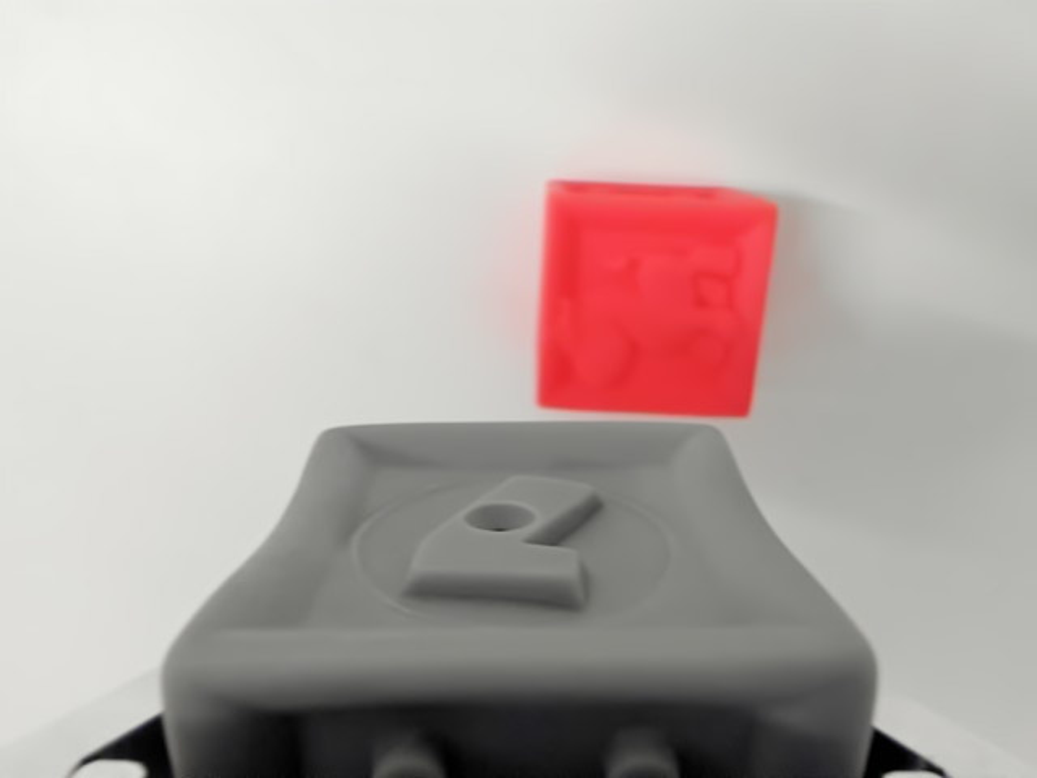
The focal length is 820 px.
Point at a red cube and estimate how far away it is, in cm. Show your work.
Pixel: (657, 271)
Opposite edges: (541, 292), (763, 304)
Apparent span = √((763 − 541)² + (304 − 292)²) = 222 px
Physical span ≈ 5.4 cm
Depth = focal length × physical span / apparent span = 820 × 5.4 / 222 = 19.9 cm
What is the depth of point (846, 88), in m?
0.233
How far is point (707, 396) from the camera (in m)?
0.206
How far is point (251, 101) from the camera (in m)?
0.236
